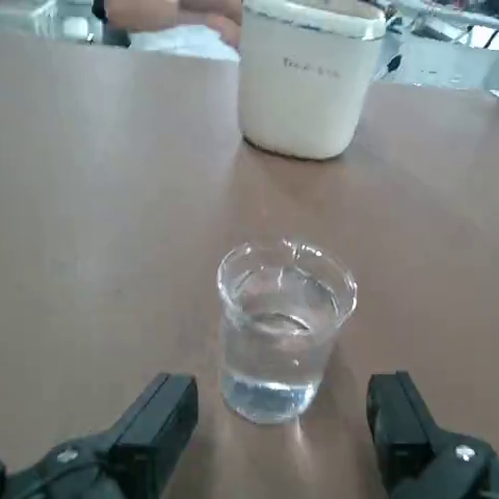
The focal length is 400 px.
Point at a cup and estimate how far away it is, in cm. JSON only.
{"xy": [309, 54], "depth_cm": 34.1}
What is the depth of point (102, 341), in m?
0.210
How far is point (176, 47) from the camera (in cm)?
105.5
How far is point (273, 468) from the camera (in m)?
0.178
